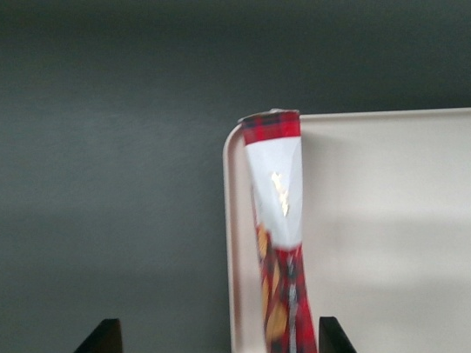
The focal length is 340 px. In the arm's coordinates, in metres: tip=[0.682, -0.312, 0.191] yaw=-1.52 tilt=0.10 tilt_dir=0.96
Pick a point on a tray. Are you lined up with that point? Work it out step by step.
Tray: pixel (411, 223)
Where the gripper would land: (244, 247)
Error right in the image ~ 0.160 m
Error up in the image ~ 0.024 m
Image right, in the arm's axes = (cos(yaw), sin(yaw)) = (cos(-1.52), sin(-1.52)) = (0.051, -0.999)
Image up, in the arm's axes = (-sin(yaw), cos(yaw)) = (0.999, 0.051)
Move = error right * image right + error up * image up = 0.160 * (0.051, -0.999) + 0.024 * (0.999, 0.051) = (0.032, -0.159) m
Goal = tip + move = (0.682, -0.312) + (0.032, -0.159) = (0.714, -0.471) m
Length of the move = sqrt(0.032**2 + (-0.159)**2) = 0.162 m
Lined up (within 0.02 m)? 0.162 >= 0.02, so no
